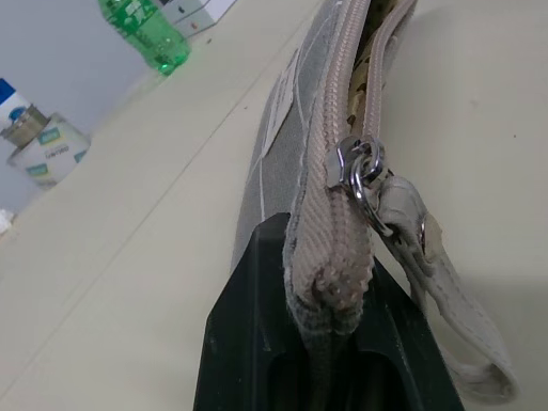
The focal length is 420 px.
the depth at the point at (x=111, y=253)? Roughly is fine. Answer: Around 12 in.
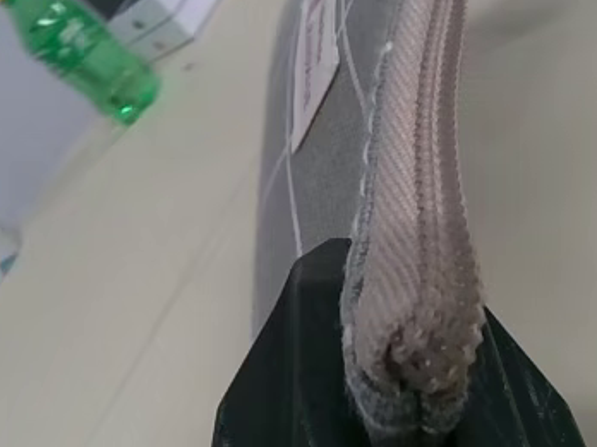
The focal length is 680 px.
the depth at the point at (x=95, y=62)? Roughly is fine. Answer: Around 22 in.
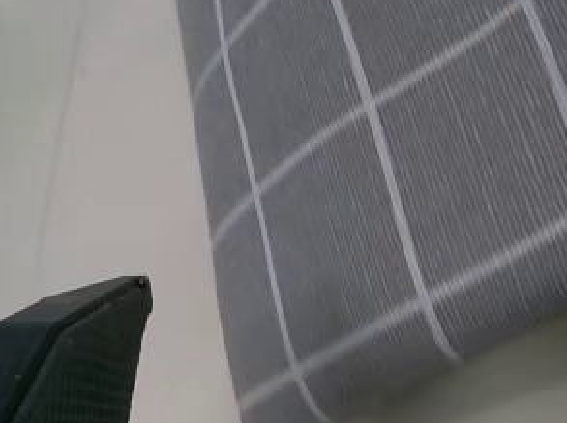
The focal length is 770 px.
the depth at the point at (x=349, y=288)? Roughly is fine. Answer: Around 5 in.
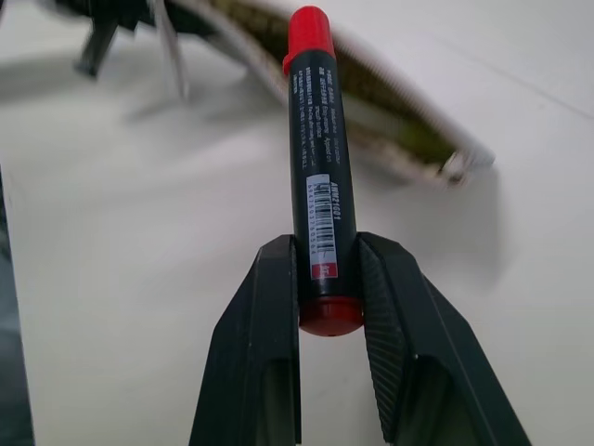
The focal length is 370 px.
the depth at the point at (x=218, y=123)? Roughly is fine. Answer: Around 10 in.
